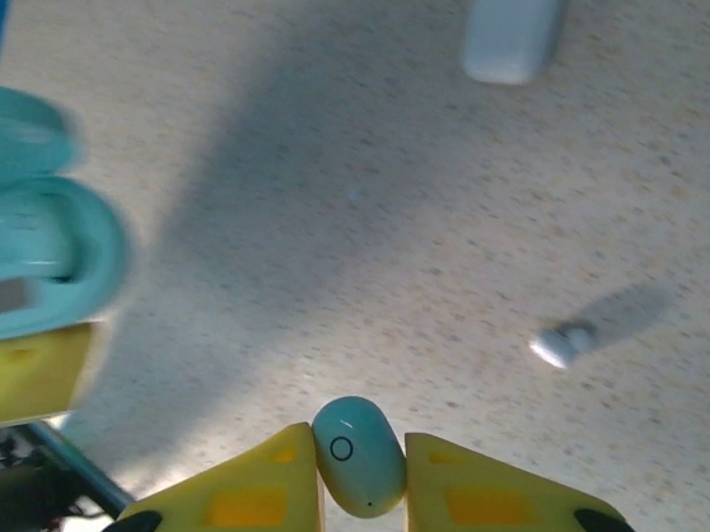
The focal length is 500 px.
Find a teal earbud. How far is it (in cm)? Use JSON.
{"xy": [359, 463], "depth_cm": 8.4}
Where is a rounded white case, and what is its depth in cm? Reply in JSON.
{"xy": [512, 21], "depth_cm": 24.7}
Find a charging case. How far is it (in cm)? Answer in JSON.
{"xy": [29, 260], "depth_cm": 12.2}
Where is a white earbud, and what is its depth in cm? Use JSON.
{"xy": [563, 343], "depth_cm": 23.8}
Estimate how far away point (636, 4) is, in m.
0.239
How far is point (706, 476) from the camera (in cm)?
22.0
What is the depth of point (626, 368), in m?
0.237
